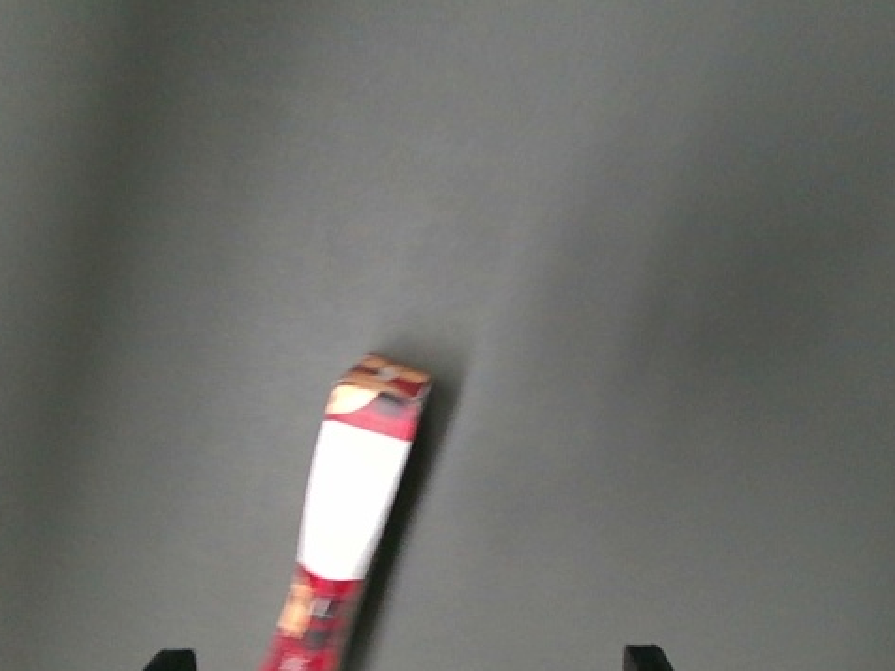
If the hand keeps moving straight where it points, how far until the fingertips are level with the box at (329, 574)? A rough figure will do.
Approx. 19 cm.
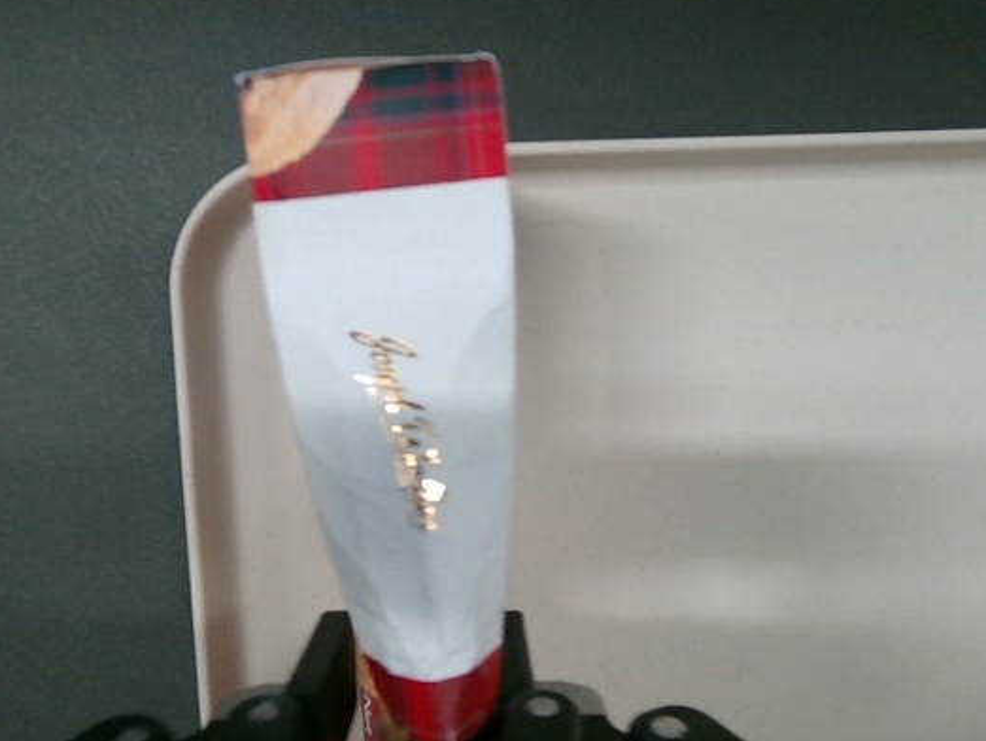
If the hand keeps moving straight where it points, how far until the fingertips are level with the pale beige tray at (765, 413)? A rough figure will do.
Approx. 5 cm.
